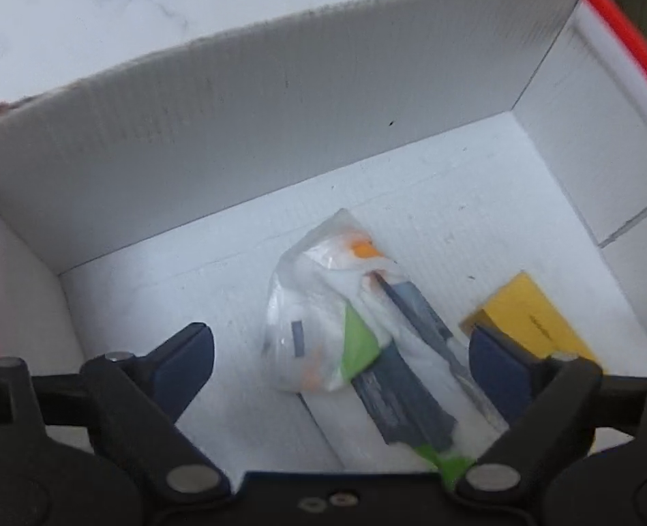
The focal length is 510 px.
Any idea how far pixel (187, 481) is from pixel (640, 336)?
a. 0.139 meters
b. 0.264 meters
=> b.
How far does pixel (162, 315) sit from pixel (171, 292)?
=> 0.012 meters
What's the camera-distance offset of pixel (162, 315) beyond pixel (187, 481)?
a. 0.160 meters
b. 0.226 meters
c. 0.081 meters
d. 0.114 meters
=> a.
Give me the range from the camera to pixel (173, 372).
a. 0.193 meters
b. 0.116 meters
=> b.
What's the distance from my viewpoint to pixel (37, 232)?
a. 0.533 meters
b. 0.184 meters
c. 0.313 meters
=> b.
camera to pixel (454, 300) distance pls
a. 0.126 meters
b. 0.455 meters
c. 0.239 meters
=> c.
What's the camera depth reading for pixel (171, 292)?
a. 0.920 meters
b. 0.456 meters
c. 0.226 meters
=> c.
